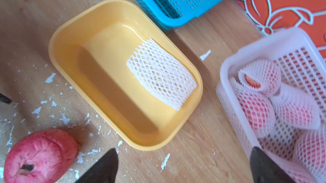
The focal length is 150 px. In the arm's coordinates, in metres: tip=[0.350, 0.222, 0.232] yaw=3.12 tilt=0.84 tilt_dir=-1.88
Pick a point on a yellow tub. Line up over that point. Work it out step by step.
Yellow tub: at (54, 51)
Going straight down, the gripper lands at: (152, 135)
Offset right in the image ≈ -0.163 m
Offset up in the image ≈ 0.117 m
Image right, in the arm's axes = (cos(yaw), sin(yaw)) = (cos(3.12), sin(3.12)) = (-1.000, 0.022)
Image up, in the arm's axes = (-sin(yaw), cos(yaw)) = (-0.022, -1.000)
Move = offset right · image right + offset up · image up = -0.163 · (-1.000, 0.022) + 0.117 · (-0.022, -1.000) = (0.160, -0.121) m
Target = tip + move = (0.350, 0.222) + (0.160, -0.121) = (0.510, 0.101) m
Distance to move = √(0.160² + (-0.121)²) = 0.201 m
Lined up already (within 0.02 m)? 0.201 ≥ 0.02, so no
